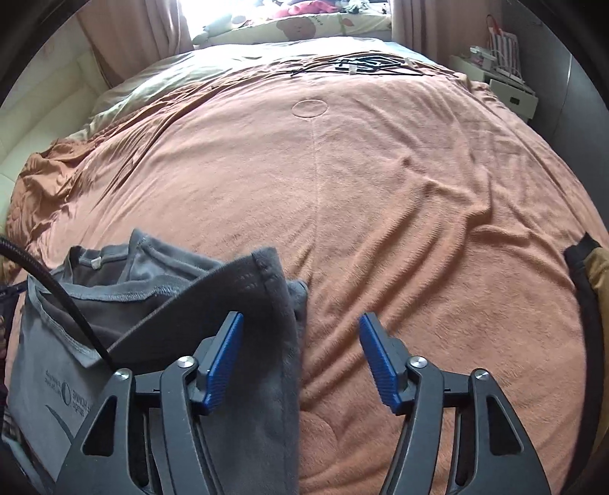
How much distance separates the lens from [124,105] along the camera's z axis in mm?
512

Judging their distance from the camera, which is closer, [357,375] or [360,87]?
[357,375]

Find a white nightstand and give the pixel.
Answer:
(510,91)

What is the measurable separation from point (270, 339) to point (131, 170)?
35.5 cm

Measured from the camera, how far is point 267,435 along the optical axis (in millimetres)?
108

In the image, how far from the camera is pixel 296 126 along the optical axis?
0.239m

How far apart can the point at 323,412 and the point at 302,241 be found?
11.5cm

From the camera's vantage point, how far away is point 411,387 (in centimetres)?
6.8

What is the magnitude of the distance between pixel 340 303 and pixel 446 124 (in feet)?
0.756

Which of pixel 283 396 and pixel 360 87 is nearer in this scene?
pixel 283 396

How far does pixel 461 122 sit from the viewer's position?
0.657 feet

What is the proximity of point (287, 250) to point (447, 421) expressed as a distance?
159 mm

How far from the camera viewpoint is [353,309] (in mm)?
147

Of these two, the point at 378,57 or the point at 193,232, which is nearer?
the point at 193,232

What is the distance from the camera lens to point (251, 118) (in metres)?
0.271

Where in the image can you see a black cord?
(57, 289)

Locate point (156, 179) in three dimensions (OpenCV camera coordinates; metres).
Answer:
(-0.184, -0.098, 0.253)

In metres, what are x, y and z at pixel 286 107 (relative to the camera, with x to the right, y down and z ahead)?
(-0.020, -0.194, 0.270)

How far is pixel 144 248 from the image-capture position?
18.3 centimetres

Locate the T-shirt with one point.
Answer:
(95, 305)
